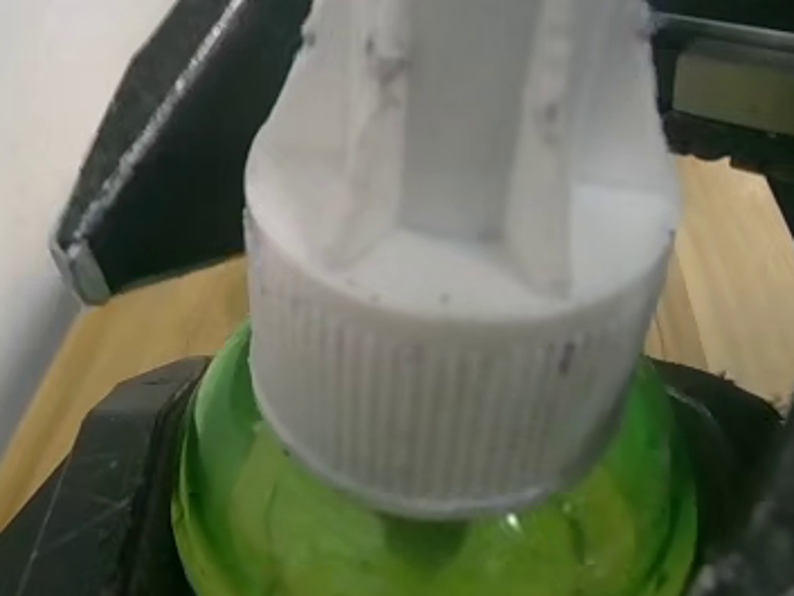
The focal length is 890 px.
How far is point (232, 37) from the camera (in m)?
0.066
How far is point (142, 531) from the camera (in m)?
0.062
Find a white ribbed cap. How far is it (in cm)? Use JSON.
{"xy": [464, 187], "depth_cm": 5.2}
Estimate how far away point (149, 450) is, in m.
0.067
